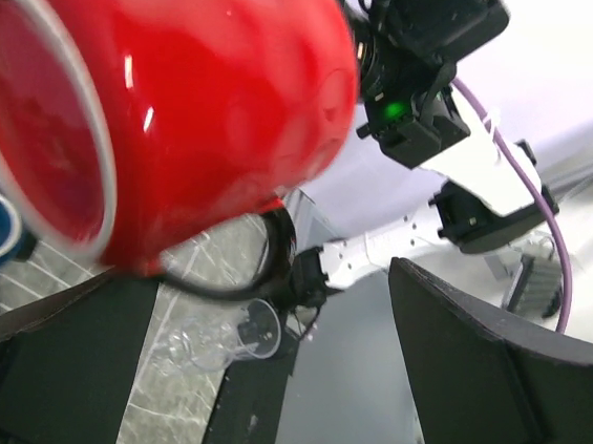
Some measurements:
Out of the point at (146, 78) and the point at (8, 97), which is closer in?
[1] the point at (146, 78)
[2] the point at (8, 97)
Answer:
[1] the point at (146, 78)
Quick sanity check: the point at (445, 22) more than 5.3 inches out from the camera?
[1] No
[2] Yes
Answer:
[2] Yes
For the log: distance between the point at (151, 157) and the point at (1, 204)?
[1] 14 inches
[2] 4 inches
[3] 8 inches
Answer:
[1] 14 inches
